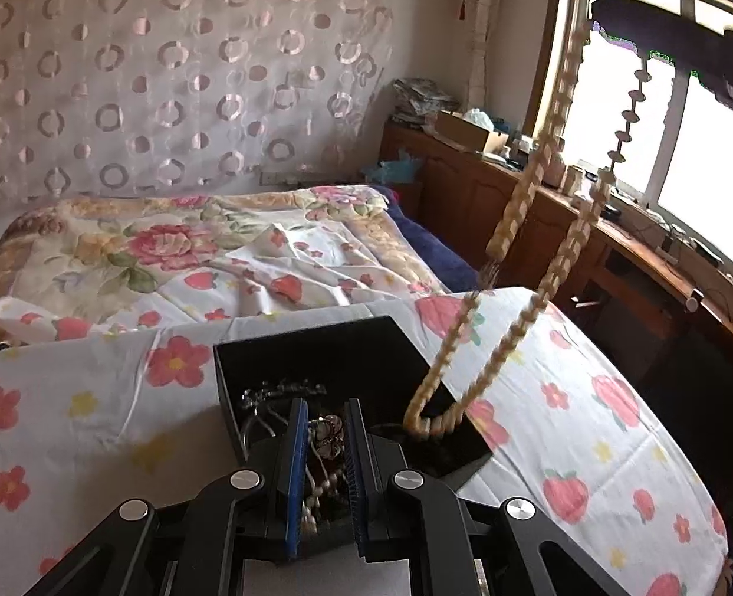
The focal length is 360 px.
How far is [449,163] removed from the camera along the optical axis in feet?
5.718

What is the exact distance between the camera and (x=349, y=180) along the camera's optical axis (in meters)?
2.112

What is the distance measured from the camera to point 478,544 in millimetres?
64

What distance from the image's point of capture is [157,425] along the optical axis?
0.672 ft

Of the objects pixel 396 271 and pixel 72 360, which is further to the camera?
pixel 396 271

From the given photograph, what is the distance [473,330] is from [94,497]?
1.203 ft

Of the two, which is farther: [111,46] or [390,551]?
[111,46]

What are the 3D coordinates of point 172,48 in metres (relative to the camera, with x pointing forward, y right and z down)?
(1.263, -0.888, -1.243)

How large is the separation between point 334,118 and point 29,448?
2.088 m

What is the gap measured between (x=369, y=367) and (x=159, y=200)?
3.841 feet

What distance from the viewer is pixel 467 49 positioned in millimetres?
1743

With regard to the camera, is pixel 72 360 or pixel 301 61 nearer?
pixel 72 360

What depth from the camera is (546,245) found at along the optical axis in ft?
4.398

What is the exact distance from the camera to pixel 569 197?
1.411m

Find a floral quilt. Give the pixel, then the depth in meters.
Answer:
[186,261], 0.836 meters

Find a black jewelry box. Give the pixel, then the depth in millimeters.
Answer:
(389, 349), 260 millimeters

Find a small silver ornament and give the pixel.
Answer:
[327, 433]

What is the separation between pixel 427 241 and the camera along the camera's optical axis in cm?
119.6

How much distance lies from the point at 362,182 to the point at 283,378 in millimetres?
1841

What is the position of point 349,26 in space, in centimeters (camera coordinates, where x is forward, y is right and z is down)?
(159.9, -4.2, -150.5)
